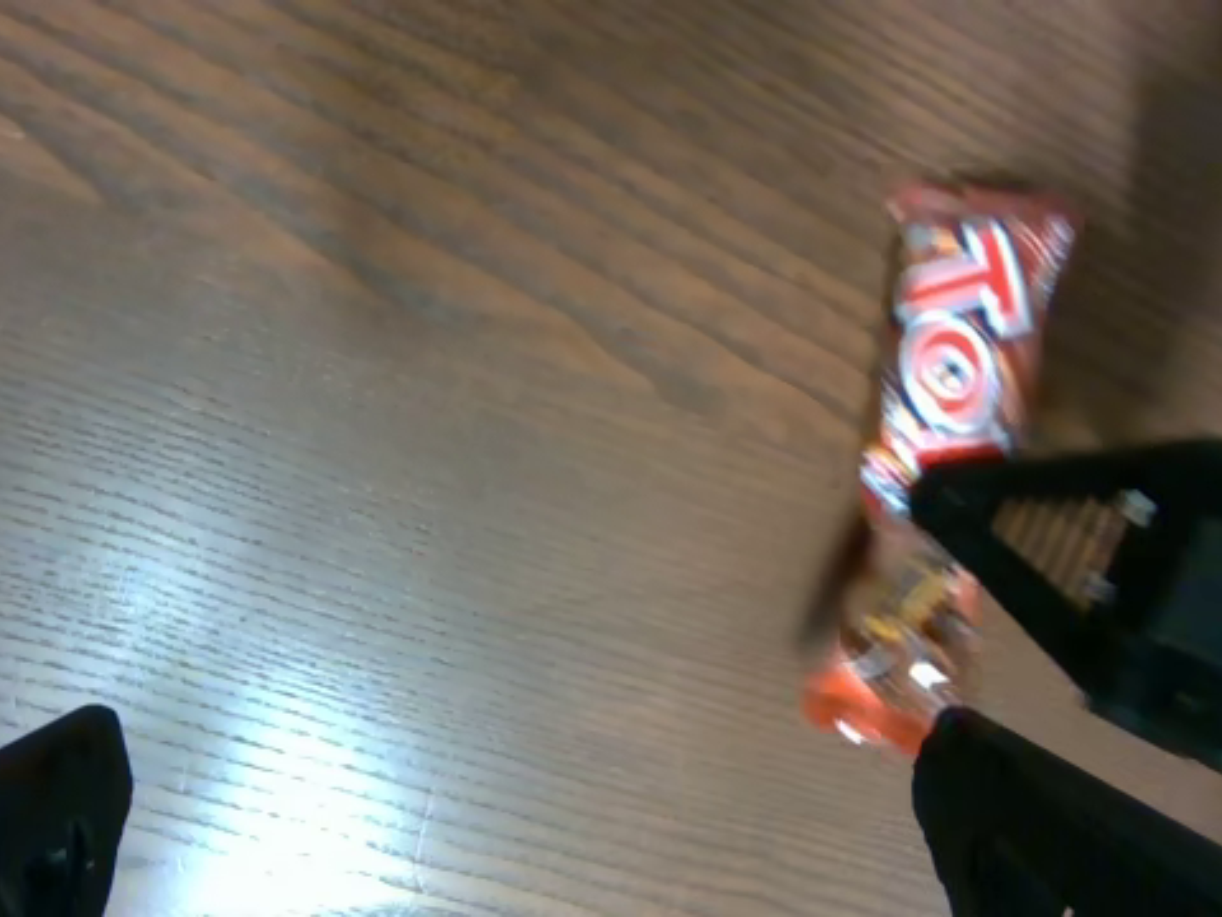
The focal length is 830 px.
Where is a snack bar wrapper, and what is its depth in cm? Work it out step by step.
Location: (986, 240)
Opposite edges: (893, 744), (988, 189)
Span in the image = √((988 − 893)² + (744 − 189)²) = 563 px
Actual span ≈ 17.7 cm
Depth = focal length × actual span ÷ span in the image = 830 × 17.7 ÷ 563 = 26.1 cm
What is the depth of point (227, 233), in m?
0.22
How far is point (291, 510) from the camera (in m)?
0.24
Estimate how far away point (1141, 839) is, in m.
0.06
